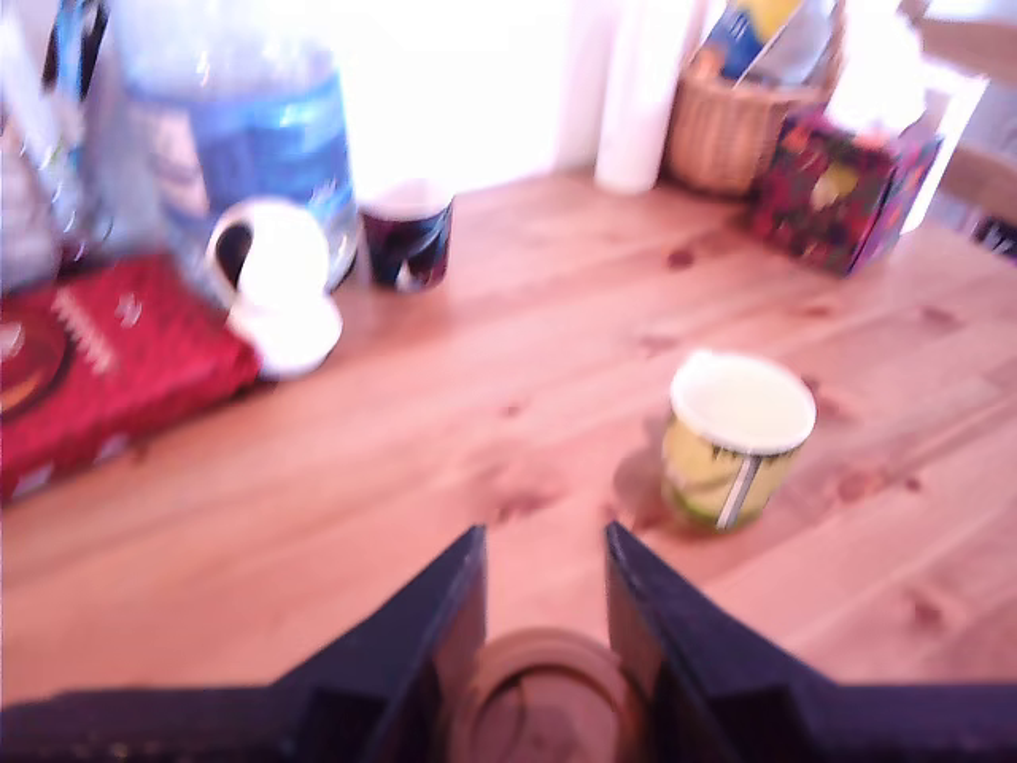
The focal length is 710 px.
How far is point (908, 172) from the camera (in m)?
0.634
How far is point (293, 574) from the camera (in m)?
0.415
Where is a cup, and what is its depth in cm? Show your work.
Position in the image: (742, 412)
Opposite edges: (680, 510), (767, 361)
Size in the image = √((767 - 680)² + (510 - 361)²) = 173 px
Actual size ≈ 10.9 cm
Depth = focal length × actual size / size in the image = 710 × 10.9 / 173 = 44.7 cm
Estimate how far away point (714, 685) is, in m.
0.075
